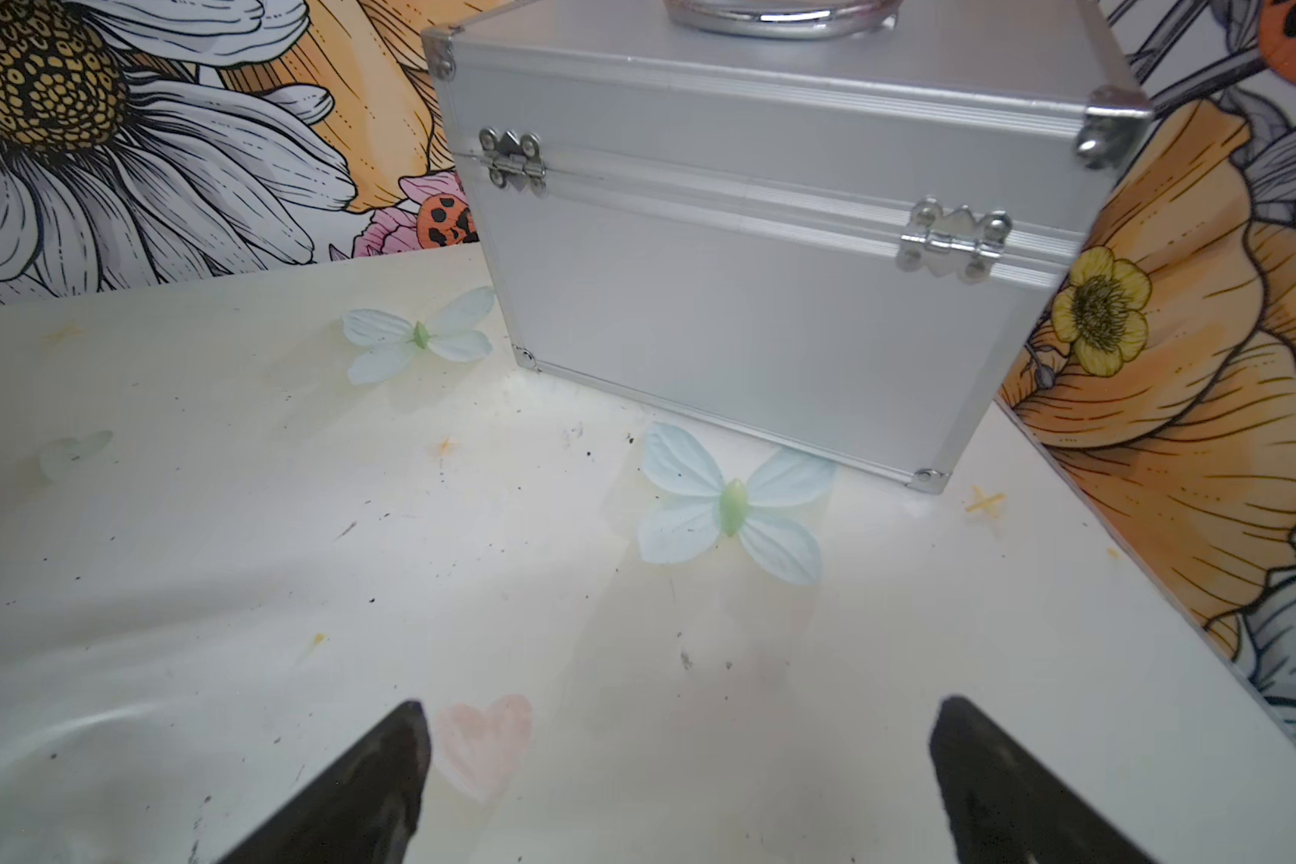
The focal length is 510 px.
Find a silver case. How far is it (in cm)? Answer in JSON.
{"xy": [754, 269], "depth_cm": 21.6}
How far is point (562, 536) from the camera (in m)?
0.25
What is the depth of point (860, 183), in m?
0.18
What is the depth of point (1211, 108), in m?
0.22
